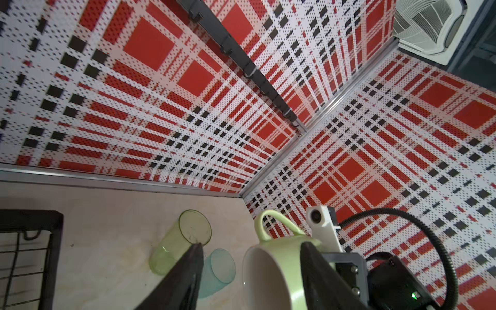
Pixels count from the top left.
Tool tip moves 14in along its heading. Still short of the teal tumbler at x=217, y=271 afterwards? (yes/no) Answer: No.
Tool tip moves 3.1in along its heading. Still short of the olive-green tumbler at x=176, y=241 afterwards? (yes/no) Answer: Yes.
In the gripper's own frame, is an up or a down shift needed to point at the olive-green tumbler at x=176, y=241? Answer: Down.
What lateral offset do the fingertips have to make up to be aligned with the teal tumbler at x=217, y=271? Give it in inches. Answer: Left 3in.
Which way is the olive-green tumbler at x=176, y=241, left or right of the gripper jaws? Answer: Left.
